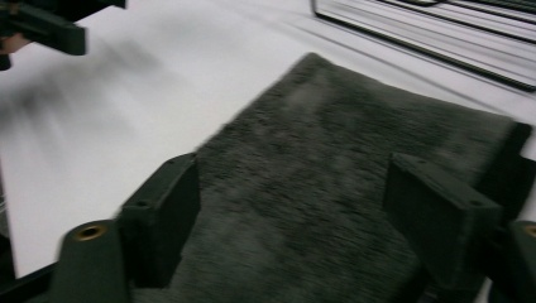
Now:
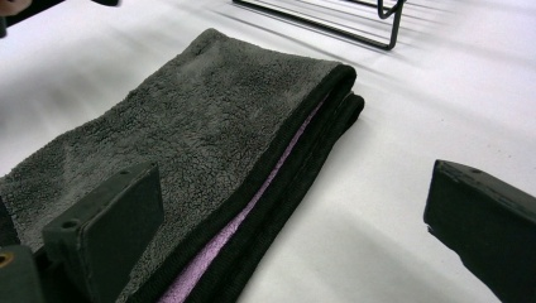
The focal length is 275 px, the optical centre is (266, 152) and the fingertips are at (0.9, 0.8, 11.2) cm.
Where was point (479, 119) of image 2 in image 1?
out of view
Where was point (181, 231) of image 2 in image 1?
out of view
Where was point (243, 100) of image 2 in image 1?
[381, 154]
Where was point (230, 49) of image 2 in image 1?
[344, 82]
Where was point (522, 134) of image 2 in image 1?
out of view
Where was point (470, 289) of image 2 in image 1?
out of view
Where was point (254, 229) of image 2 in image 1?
out of view
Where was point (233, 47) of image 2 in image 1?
[346, 79]
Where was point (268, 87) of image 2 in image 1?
[412, 140]
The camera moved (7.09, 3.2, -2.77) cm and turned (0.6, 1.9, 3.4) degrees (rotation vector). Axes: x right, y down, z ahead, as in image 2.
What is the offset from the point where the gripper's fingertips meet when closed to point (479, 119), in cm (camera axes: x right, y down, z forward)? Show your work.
Same point in image 1: out of view, so can't triangulate
Estimated depth: about 15.9 cm
Right of the camera = (x - centre x) * depth / focal length = (479 - 266) * 15.9 / 275 = 12.3 cm
Down from the camera = (y - centre y) * depth / focal length = (119 - 152) * 15.9 / 275 = -1.9 cm
Offset = (right, down, depth) - fingertips = (12.3, -1.9, 15.9) - (0.9, 0.8, 11.2) = (11.4, -2.7, 4.7) cm
Would the fingertips close on that exact spot? no
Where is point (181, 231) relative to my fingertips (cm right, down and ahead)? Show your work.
Same point in image 1: out of view, so can't triangulate
Estimated depth: about 12.8 cm
Right of the camera = (x - centre x) * depth / focal length = (181 - 266) * 12.8 / 275 = -4.0 cm
Down from the camera = (y - centre y) * depth / focal length = (231 - 152) * 12.8 / 275 = 3.7 cm
Offset = (right, down, depth) - fingertips = (-4.0, 3.7, 12.8) - (0.9, 0.8, 11.2) = (-4.9, 2.9, 1.6) cm
Would the fingertips close on that exact spot? no
